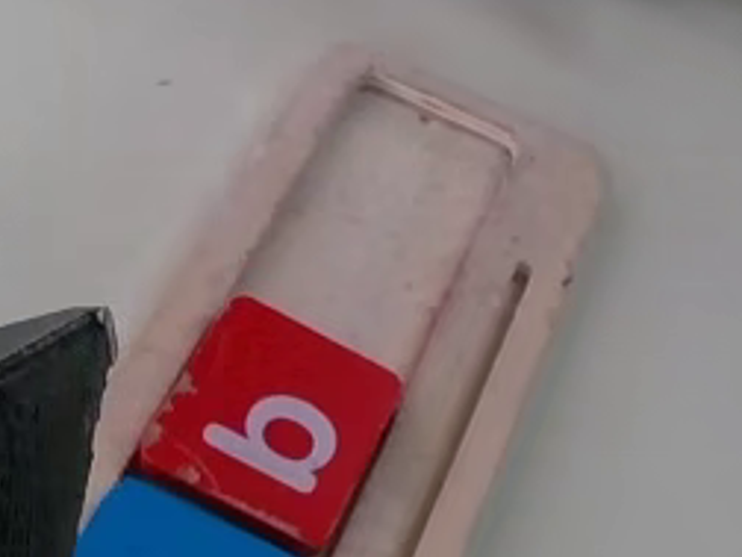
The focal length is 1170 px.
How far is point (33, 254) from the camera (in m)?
0.184
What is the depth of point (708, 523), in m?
0.189
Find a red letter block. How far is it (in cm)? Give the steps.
Location: (272, 422)
Opposite edges: (182, 377), (367, 469)
Apparent span = √((367 − 182)² + (469 − 377)²) = 207 px
True span ≈ 3.1 cm
Depth = focal length × true span / apparent span = 1170 × 3.1 / 207 = 17.5 cm
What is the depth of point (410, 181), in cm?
20.7
